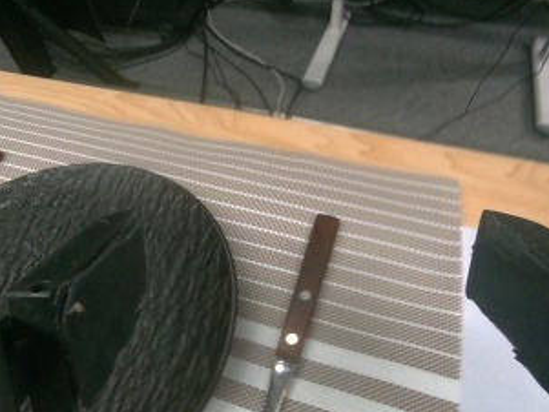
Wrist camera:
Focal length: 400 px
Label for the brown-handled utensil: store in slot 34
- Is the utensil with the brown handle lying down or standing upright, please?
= Lying down
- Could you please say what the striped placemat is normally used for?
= It is normally used to protect the table under dishes and cutlery.
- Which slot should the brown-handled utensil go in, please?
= It should go in slot 34.
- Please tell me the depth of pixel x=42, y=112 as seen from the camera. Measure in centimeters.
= 36.1
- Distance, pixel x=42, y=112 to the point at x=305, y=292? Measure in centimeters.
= 29.9
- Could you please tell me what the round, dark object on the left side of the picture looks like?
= A black textured plate
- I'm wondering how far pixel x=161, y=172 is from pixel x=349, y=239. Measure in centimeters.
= 14.8
